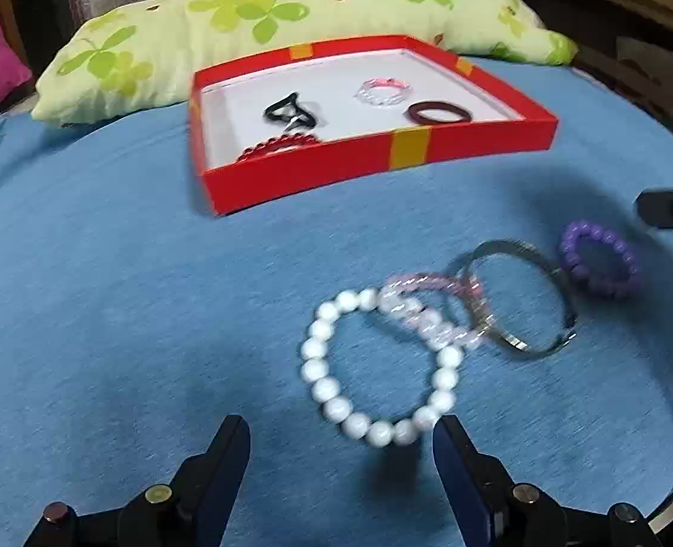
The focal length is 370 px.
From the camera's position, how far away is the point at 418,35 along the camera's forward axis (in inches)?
15.86

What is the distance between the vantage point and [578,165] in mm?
244

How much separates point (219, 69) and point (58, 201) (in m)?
0.23

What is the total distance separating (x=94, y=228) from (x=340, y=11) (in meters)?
0.38

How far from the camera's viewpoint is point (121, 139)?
0.33 metres

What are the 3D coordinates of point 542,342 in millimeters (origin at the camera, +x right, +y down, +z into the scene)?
(93, 28, 146)

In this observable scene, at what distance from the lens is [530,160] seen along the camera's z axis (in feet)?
0.80

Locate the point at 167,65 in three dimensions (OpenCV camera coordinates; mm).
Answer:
(-197, -255, 354)

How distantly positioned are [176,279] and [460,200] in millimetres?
166

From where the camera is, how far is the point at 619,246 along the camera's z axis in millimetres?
178

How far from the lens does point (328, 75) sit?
0.36 metres

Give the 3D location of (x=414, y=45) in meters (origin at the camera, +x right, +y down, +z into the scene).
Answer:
(0.095, -0.291, 0.391)

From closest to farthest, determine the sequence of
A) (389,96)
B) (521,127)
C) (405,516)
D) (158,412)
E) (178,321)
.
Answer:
(405,516), (158,412), (178,321), (521,127), (389,96)

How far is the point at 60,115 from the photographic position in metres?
0.33

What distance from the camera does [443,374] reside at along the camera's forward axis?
0.14 meters

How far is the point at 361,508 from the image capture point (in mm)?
110

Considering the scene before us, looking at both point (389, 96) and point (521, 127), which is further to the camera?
point (389, 96)

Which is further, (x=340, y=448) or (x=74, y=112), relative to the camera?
(x=74, y=112)

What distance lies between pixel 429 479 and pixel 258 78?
0.41m

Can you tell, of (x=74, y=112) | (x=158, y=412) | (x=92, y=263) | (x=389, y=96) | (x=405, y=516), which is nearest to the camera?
(x=405, y=516)

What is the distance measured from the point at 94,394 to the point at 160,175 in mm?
180

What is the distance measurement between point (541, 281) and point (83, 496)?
241mm

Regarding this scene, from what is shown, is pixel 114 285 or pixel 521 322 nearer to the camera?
pixel 521 322
